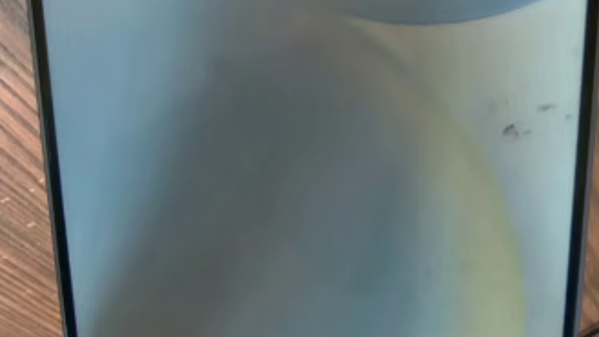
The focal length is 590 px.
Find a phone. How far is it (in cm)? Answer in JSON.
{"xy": [317, 71], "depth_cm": 6.8}
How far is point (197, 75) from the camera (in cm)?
6.8
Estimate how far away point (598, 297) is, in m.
0.29
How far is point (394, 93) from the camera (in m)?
0.07
